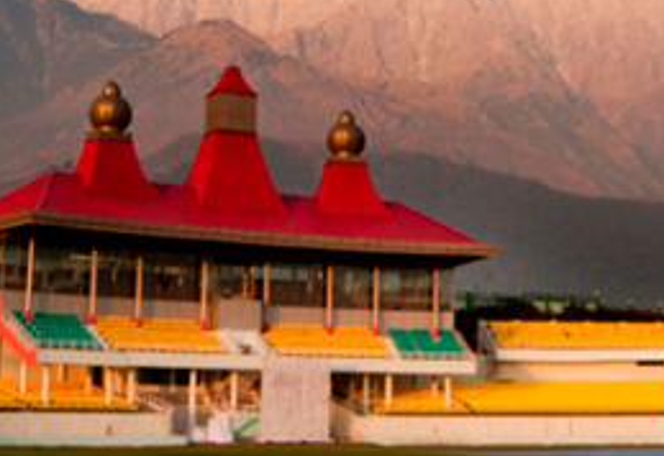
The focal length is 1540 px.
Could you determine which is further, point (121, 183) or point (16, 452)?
point (121, 183)

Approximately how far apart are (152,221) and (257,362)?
30.7ft

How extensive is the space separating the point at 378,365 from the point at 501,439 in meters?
8.13

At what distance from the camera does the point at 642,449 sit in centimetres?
6614

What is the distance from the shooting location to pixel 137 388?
243 ft

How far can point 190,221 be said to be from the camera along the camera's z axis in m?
79.7

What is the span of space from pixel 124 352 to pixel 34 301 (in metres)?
6.25

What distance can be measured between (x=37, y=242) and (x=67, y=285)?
2.64 meters

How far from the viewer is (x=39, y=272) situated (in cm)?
7553

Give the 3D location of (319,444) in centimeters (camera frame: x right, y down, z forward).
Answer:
(-52, 968, 7025)

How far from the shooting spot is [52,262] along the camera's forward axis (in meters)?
76.0

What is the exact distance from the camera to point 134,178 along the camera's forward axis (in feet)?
266

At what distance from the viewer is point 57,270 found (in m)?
76.1

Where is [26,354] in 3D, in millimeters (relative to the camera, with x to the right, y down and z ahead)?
(-13447, 5580, 70740)

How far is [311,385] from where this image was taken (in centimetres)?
7361

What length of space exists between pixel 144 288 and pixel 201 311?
318cm

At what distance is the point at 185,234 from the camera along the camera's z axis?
77.8m

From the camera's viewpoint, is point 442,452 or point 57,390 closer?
point 442,452

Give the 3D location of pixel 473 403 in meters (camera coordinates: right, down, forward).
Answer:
(7.17, 8.90, 78.62)

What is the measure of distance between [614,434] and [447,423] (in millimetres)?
7772

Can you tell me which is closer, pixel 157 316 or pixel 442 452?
pixel 442 452
